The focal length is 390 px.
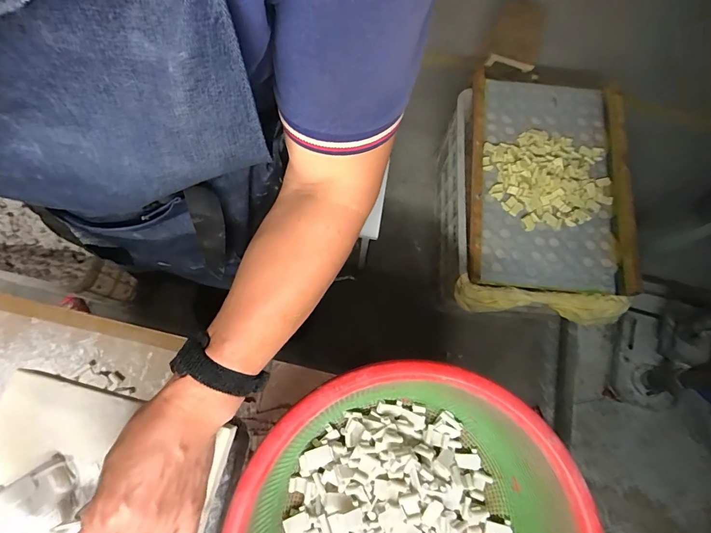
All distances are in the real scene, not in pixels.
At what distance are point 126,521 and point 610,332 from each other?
129.8cm

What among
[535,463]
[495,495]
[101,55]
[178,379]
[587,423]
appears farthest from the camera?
[587,423]

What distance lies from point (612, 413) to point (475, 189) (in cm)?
78.0

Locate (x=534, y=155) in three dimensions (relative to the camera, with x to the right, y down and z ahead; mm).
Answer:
(484, -299, 1043)

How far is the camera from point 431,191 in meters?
1.393

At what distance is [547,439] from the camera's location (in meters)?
0.478

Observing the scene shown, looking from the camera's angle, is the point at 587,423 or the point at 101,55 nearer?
the point at 101,55

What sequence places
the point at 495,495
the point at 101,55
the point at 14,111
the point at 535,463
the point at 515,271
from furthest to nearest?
the point at 515,271, the point at 495,495, the point at 535,463, the point at 14,111, the point at 101,55

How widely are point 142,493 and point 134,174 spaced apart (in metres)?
0.227

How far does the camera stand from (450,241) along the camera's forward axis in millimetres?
1137

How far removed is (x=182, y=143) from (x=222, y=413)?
0.215 meters

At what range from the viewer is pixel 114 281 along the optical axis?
41.39 inches

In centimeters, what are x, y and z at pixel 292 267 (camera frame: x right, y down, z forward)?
(-5.0, 0.1, 30.5)

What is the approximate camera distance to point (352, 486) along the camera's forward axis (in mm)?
539

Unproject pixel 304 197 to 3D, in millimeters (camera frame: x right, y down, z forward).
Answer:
(-41, -55, 307)

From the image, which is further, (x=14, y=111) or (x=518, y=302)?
(x=518, y=302)

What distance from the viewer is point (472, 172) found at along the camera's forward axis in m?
1.039

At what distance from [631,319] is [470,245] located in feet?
1.971

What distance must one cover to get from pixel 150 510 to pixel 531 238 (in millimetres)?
990

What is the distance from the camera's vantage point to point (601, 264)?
974 millimetres

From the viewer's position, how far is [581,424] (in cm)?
117.9

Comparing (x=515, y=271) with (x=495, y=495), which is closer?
(x=495, y=495)

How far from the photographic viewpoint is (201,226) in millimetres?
420
